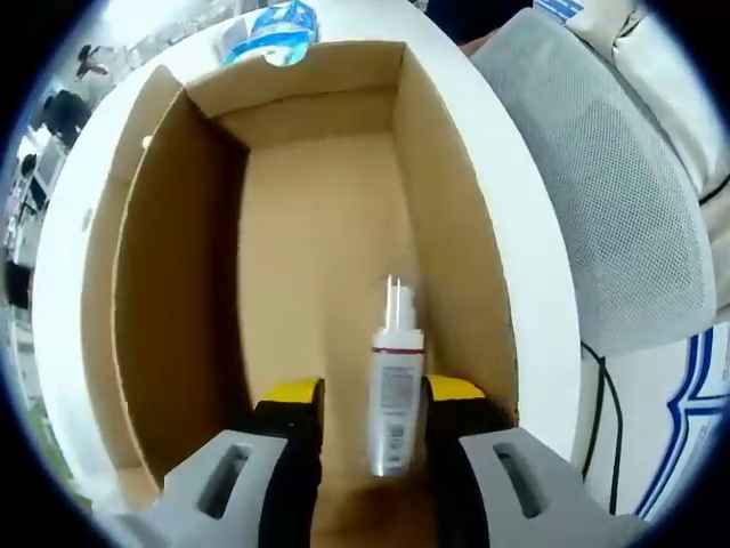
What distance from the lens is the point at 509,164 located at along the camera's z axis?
0.19 m

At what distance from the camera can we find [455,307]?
11.0 cm

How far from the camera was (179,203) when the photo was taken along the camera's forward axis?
0.345ft

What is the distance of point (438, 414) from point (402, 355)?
0.04 meters

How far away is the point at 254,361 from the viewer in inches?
5.38

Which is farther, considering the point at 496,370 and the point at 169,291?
the point at 169,291

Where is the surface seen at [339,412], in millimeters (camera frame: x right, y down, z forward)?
(-22, 89, 134)

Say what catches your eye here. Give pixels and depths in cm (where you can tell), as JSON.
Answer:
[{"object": "open brown cardboard shoe box", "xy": [171, 228], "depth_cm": 9.9}, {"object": "grey mesh chair", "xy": [622, 183]}, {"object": "small white spray bottle", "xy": [394, 383]}]

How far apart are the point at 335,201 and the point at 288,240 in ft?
0.14

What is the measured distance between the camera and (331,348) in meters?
0.14

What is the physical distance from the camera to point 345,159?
17.5 centimetres

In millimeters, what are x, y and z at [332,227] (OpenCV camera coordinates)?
(-28, -30, 161)

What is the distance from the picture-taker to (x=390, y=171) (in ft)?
0.57

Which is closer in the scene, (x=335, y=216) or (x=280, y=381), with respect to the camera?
(x=280, y=381)

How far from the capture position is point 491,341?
78 mm

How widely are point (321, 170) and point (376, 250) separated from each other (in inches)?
3.05

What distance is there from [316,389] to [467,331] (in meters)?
0.07
